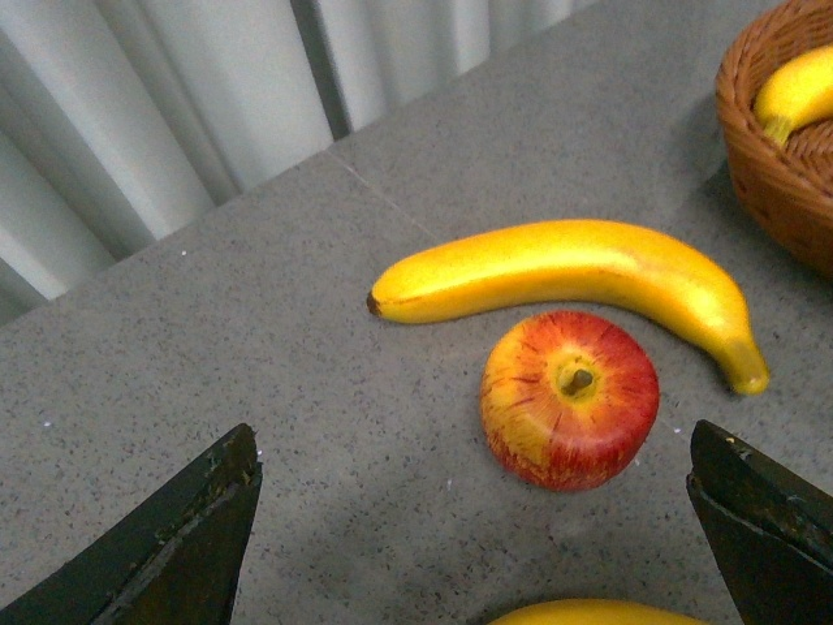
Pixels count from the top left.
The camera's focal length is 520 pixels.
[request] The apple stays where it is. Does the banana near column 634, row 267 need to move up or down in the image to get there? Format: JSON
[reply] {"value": "down"}
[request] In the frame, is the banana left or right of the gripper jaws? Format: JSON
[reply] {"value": "right"}
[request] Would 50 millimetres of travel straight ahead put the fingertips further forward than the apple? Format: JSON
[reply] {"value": false}
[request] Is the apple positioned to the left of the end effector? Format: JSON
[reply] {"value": false}
